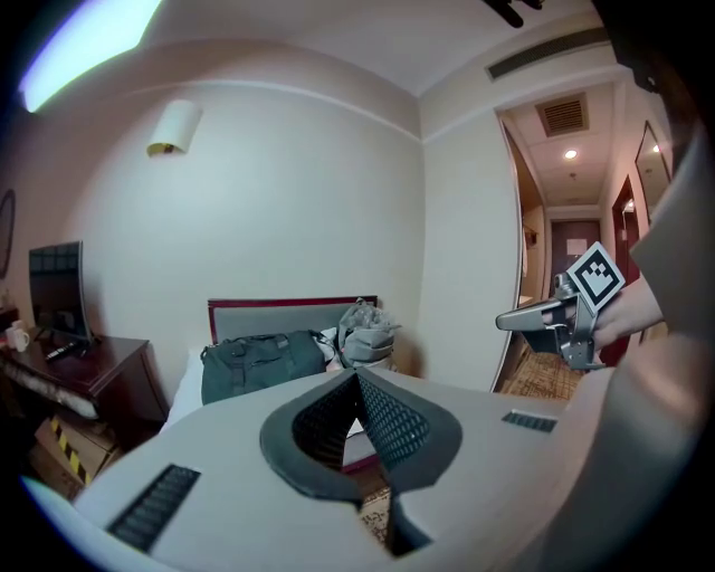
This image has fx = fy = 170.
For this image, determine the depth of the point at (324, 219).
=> 84.9 centimeters
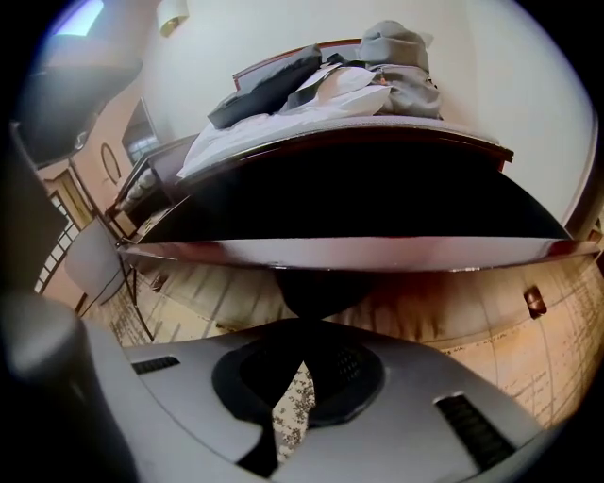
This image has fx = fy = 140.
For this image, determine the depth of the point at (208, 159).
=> 35.1 centimeters
